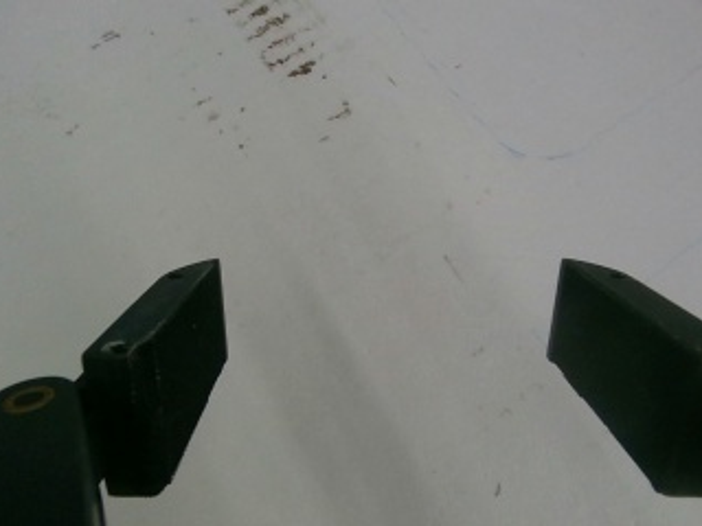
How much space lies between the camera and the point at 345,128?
9.52 inches

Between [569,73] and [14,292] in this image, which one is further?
[569,73]

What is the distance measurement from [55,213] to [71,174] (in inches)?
0.81

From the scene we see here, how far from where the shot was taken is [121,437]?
0.222ft

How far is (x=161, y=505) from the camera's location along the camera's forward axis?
7.15 inches

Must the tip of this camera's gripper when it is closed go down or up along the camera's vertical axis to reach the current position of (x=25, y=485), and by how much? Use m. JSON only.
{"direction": "down", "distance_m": 0.017}

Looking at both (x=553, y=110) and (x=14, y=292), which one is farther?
(x=553, y=110)

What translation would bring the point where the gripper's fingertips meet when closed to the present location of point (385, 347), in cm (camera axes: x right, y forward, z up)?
(0.8, 9.6, -3.0)

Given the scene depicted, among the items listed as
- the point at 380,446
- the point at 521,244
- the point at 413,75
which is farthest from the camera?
the point at 413,75

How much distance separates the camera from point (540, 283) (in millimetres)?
225

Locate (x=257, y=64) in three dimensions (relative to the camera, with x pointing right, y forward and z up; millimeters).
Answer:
(-49, 250, 105)

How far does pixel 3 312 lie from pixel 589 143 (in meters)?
0.291

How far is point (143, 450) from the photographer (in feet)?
0.224

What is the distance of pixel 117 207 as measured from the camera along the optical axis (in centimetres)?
21.8

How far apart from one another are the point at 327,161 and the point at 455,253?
3.00 inches

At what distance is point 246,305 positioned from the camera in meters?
0.209

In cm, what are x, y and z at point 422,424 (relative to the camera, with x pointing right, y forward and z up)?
(3.0, 20.0, -6.7)

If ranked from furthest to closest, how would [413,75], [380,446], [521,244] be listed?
[413,75] → [521,244] → [380,446]

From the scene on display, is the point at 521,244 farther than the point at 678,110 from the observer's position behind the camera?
No

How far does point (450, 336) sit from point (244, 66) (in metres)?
0.172

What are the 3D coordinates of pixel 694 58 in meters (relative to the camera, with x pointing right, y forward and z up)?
(0.199, 0.277, 0.119)

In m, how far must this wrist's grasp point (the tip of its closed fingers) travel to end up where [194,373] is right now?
0.047

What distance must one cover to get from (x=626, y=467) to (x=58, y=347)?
24.4 cm

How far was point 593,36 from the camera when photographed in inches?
10.86

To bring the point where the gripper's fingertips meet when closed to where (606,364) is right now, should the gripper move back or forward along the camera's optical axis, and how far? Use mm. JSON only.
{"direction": "back", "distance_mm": 27}

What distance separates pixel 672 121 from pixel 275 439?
0.264 m

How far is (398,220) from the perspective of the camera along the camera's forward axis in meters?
0.228
